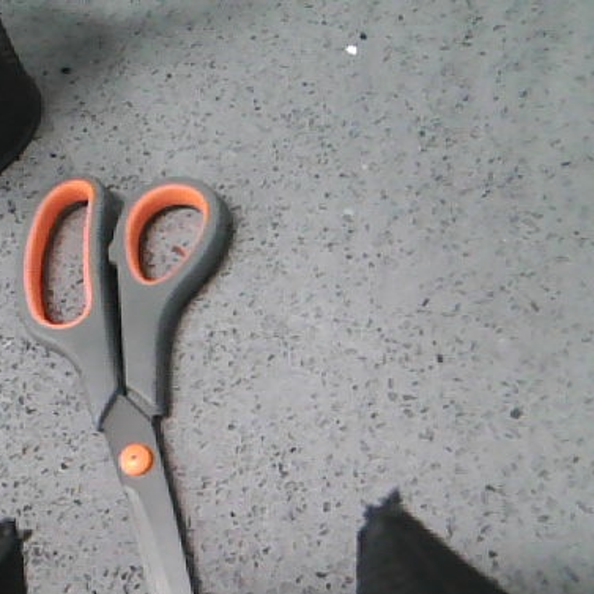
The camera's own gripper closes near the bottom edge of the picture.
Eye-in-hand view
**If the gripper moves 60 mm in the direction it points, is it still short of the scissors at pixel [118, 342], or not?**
yes

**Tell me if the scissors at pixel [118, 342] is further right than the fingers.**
no

